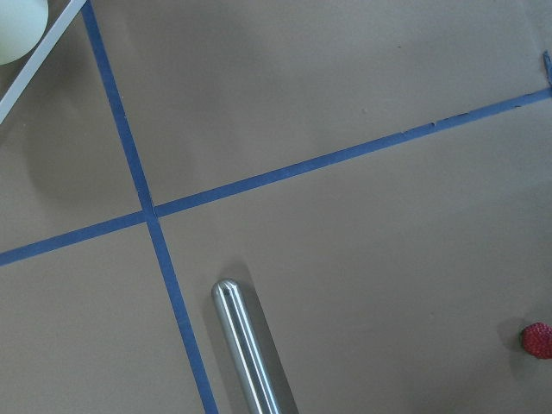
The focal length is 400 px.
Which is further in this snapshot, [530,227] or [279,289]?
[530,227]

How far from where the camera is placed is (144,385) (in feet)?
1.051

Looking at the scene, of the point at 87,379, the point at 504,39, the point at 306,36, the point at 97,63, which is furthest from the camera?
the point at 504,39

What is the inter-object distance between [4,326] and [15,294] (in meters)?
0.026

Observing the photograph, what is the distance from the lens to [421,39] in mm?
375

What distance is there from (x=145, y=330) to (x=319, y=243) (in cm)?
16.0

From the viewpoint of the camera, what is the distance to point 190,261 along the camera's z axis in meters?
0.333

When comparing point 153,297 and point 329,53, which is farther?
point 329,53

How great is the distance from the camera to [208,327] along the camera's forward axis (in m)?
0.331

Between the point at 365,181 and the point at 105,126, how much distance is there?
226 mm

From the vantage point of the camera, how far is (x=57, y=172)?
0.325 m

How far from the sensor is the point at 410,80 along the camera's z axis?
0.370m

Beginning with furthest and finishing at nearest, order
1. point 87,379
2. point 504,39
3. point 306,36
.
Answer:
1. point 504,39
2. point 306,36
3. point 87,379

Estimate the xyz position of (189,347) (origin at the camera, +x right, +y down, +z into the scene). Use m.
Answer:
(-0.071, 0.112, 0.327)

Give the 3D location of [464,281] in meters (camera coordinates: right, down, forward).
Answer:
(0.169, 0.065, 0.361)

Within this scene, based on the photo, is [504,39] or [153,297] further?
[504,39]

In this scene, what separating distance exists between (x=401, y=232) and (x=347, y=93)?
0.439 feet

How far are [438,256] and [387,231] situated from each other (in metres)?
0.052

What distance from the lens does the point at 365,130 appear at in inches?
14.20

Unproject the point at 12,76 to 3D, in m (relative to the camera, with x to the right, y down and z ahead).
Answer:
(-0.210, -0.106, 0.318)

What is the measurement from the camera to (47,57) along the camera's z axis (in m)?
0.331

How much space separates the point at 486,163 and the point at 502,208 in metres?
0.044

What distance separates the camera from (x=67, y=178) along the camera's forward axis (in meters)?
0.326
